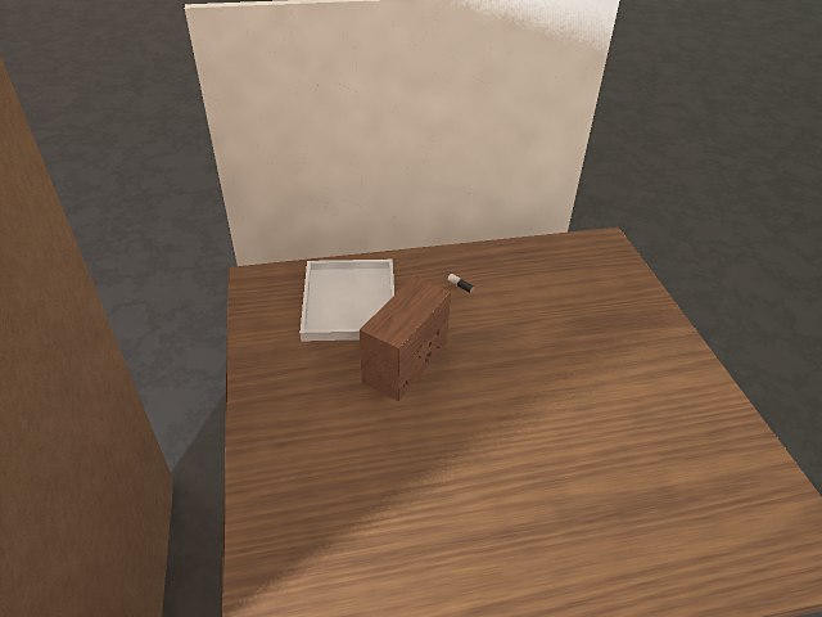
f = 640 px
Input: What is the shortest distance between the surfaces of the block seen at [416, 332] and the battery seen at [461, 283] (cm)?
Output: 12.7
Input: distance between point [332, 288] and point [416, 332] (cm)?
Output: 27.5
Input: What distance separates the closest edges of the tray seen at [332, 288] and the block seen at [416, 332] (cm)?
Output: 0.8
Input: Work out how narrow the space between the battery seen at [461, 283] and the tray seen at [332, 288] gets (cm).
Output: 9.7
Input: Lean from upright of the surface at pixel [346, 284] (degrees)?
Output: 90
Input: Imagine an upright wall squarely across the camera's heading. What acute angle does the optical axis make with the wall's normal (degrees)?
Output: 42
